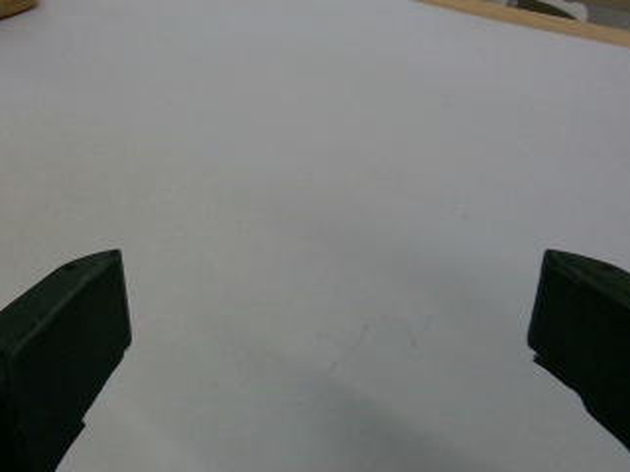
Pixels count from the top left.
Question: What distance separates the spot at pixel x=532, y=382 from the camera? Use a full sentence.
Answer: The spot at pixel x=532, y=382 sits 15.1 cm from the camera.

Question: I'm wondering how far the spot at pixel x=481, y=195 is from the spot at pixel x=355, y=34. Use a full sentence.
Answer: The segment joining the spot at pixel x=355, y=34 and the spot at pixel x=481, y=195 has a length of 18.6 cm.

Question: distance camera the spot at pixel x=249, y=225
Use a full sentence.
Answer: The camera is separated from the spot at pixel x=249, y=225 by 19.3 cm.

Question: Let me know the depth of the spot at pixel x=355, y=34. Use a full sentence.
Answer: The spot at pixel x=355, y=34 has a depth from the camera of 33.1 cm.

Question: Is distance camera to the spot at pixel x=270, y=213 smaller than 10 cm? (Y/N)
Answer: N

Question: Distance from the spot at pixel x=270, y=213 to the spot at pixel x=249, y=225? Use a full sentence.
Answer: Measured point to point, the spot at pixel x=249, y=225 and the spot at pixel x=270, y=213 are 1.2 cm apart.

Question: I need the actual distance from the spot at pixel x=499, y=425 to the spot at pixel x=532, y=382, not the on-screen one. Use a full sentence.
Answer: The distance of the spot at pixel x=499, y=425 from the spot at pixel x=532, y=382 is about 2.2 cm.

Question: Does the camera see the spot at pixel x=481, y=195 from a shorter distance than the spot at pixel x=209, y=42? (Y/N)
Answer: Y

